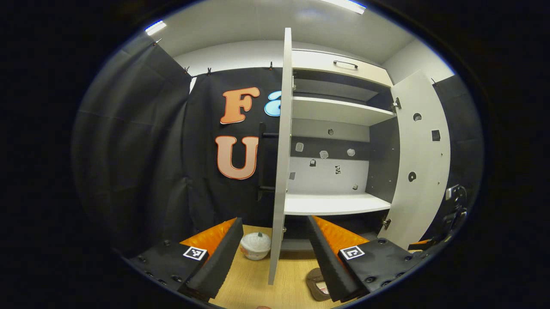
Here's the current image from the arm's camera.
What depth does the camera see the spot at (267, 217) at in millimetres? No need to be exact. Answer: 865mm
From the camera's point of view, which is nearer: the spot at (310, 69) or the spot at (309, 83)? Answer: The spot at (310, 69)
Using depth, how far is the spot at (195, 180) from the spot at (310, 69) in millimetres? No need to be exact. Answer: 989mm
How far is the spot at (366, 182) located from the spot at (162, 181) in millimetres? No need to be exact. Answer: 1156mm
What's the camera's distance to the spot at (195, 180) in millimetres? No need to be exact. Answer: 828mm
How do the spot at (231, 81) and the spot at (162, 181) compare, which is closer to the camera? Answer: The spot at (162, 181)
